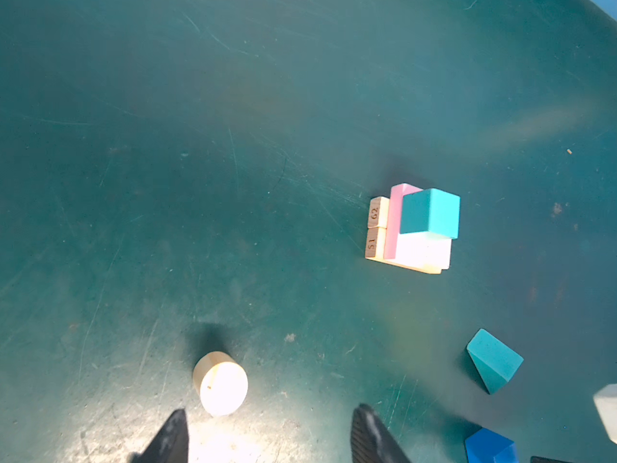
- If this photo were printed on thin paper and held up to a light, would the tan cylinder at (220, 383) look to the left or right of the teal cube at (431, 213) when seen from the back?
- Right
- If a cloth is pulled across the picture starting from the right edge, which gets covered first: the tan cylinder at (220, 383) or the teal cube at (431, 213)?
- The teal cube
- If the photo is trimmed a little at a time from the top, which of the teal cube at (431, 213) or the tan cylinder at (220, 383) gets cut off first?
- The teal cube
